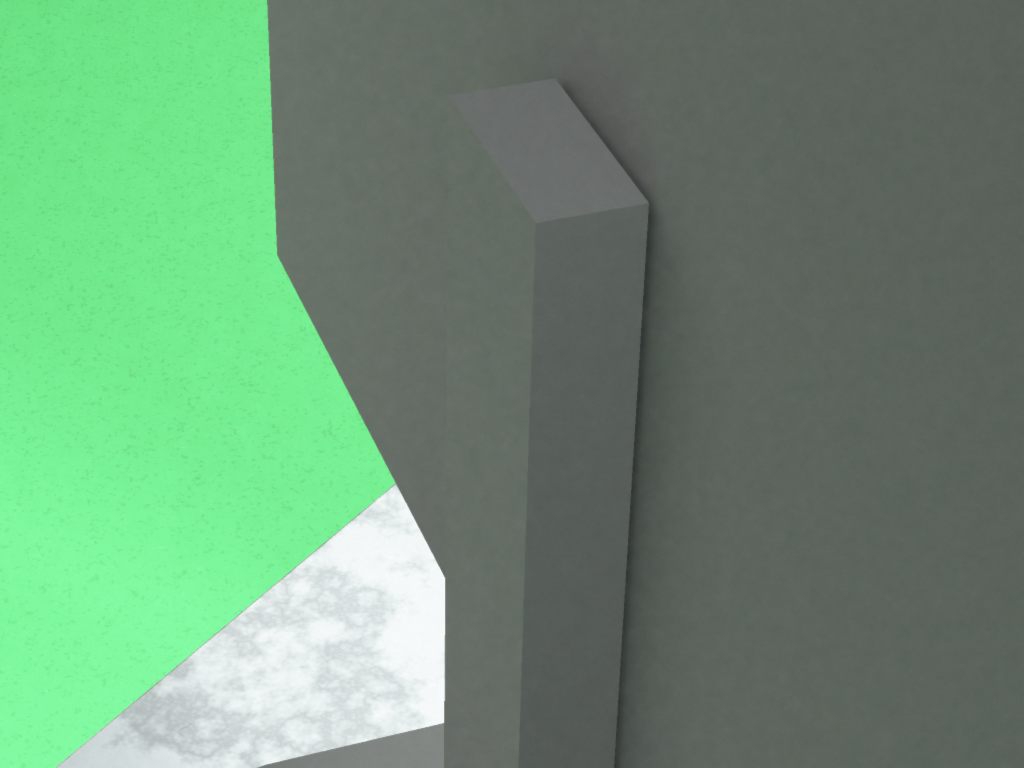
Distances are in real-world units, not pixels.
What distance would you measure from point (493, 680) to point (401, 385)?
0.522 ft

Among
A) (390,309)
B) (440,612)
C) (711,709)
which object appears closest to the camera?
(711,709)

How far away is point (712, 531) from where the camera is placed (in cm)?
53.4

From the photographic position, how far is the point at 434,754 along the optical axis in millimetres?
780

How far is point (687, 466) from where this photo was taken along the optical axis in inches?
21.28

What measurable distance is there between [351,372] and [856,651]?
0.365 m

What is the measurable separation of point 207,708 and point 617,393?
297 mm

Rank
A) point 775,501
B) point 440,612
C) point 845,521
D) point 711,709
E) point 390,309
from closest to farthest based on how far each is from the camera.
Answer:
point 845,521
point 775,501
point 711,709
point 390,309
point 440,612

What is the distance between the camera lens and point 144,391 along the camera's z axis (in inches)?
79.56

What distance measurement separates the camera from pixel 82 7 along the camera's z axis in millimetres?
2538

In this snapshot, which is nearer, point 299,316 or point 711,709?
point 711,709

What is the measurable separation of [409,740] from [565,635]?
0.667 feet

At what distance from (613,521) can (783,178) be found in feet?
0.439

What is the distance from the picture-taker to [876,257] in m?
0.434

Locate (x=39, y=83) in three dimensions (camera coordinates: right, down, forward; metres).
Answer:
(-0.446, -0.283, 2.413)

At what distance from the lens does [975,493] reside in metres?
0.416

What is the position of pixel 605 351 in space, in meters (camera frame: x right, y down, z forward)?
(0.020, -0.007, 0.548)

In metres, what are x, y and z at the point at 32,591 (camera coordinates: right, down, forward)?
(-0.342, 0.148, 1.824)

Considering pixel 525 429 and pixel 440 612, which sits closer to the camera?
pixel 525 429

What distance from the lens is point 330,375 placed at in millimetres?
2044

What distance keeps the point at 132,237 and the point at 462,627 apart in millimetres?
1605

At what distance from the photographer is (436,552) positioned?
75.6 centimetres

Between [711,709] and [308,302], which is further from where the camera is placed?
[308,302]
